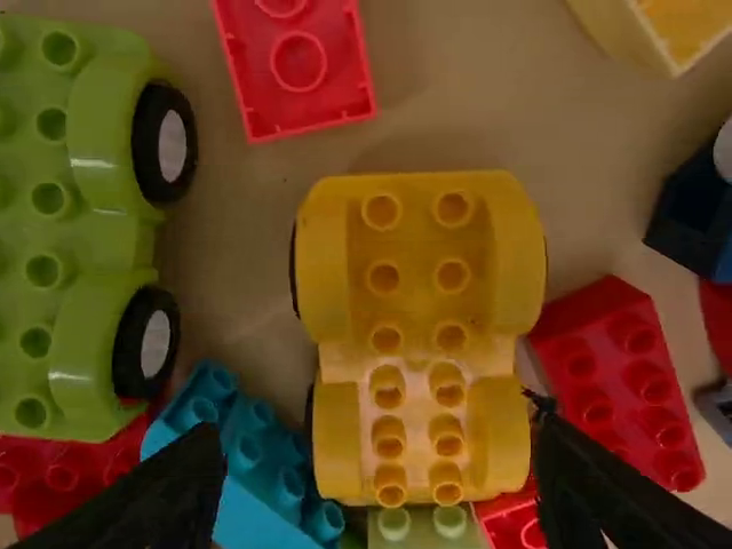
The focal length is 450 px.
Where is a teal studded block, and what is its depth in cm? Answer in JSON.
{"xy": [253, 458], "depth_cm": 12.0}
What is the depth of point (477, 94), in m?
0.119
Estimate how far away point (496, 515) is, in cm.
13.2
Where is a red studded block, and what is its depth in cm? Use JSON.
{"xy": [625, 382], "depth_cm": 12.2}
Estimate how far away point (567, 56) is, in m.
0.116
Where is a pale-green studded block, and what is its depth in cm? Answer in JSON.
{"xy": [424, 528], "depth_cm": 12.8}
